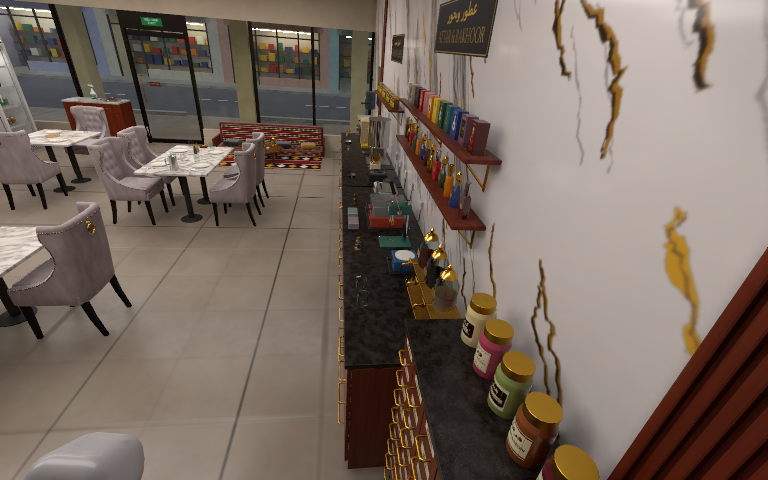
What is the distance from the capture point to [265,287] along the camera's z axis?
11.642 feet

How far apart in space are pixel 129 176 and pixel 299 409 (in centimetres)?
398.2

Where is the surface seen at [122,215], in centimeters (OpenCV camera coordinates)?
(-347.0, -32.5, 466.6)

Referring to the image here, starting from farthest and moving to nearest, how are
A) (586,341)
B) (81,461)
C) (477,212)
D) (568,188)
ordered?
(477,212), (568,188), (586,341), (81,461)

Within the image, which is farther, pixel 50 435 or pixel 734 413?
pixel 50 435

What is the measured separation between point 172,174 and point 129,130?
1.33 m

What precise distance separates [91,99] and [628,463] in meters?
9.39

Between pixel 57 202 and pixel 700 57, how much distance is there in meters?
6.62

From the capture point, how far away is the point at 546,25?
120.4 cm

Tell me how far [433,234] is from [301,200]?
12.805 ft

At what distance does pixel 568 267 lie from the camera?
107.5cm

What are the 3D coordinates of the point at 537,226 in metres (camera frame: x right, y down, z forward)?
(0.543, -0.048, 1.245)

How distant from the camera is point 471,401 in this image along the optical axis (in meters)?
1.17

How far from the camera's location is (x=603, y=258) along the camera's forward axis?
0.93m

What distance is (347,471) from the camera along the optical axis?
2.08 metres

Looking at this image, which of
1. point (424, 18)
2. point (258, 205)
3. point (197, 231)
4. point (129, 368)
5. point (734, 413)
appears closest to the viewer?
point (734, 413)

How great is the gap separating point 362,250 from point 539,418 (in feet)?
5.99

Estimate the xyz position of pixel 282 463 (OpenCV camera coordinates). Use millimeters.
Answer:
(-604, 1330, 2093)

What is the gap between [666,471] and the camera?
2.440 feet

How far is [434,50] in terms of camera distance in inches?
103.08

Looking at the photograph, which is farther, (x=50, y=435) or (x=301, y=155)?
(x=301, y=155)

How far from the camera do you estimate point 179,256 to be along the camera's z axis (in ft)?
12.86

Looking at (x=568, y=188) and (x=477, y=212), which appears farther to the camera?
(x=477, y=212)
